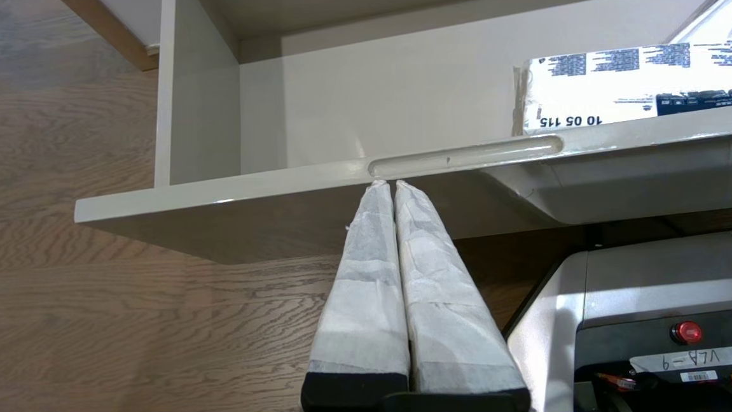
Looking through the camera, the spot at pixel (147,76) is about 1.115 m away.
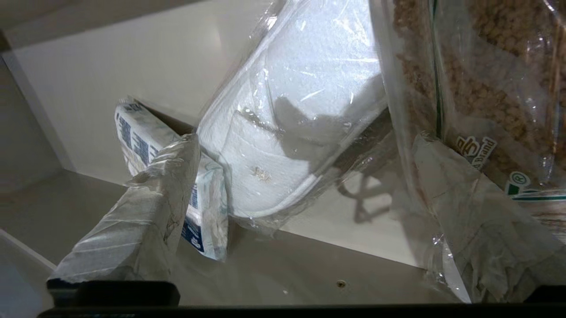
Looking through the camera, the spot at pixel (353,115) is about 0.179 m away.
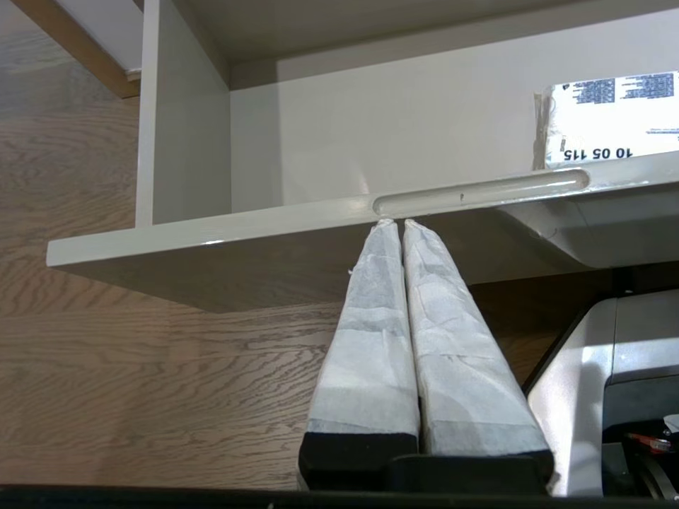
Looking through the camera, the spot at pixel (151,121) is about 0.424 m away.
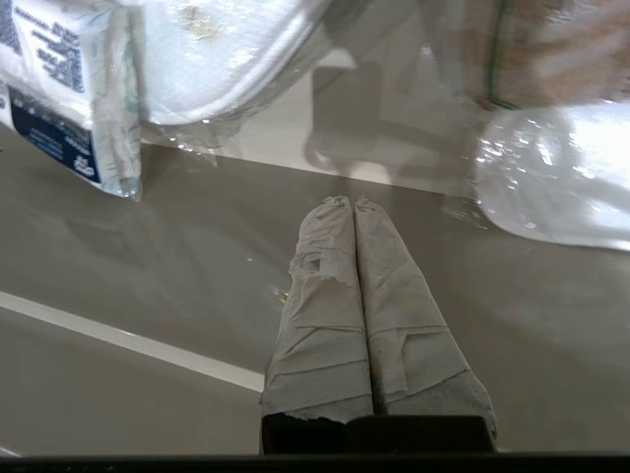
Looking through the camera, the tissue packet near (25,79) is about 0.223 m away.
